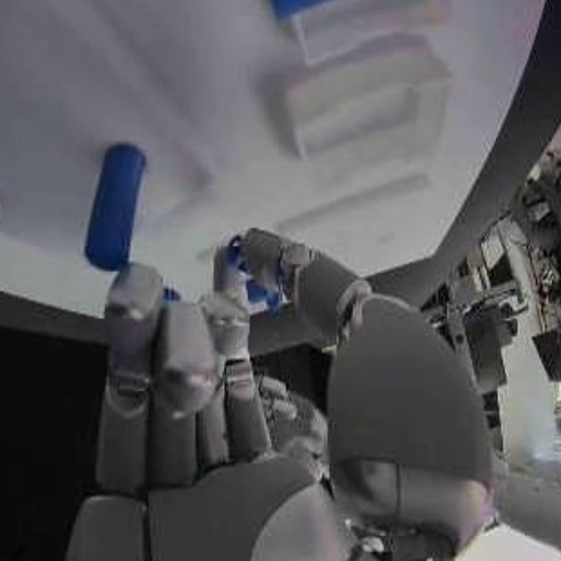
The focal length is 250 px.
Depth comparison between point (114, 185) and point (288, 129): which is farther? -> Of point (114, 185) and point (288, 129), the more distant from the viewpoint is point (288, 129).
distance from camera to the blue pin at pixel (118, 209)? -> The blue pin at pixel (118, 209) sits 2.8 inches from the camera.
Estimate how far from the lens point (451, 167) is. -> The camera is separated from point (451, 167) by 5.5 inches.
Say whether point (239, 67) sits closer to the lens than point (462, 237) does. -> Yes
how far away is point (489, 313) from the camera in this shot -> In camera coordinates, point (489, 313) has a depth of 37.4 inches.
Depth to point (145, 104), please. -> Point (145, 104) lies at roughly 3.0 inches from the camera.
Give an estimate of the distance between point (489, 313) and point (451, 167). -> The direct distance between point (489, 313) and point (451, 167) works out to 48.8 inches.
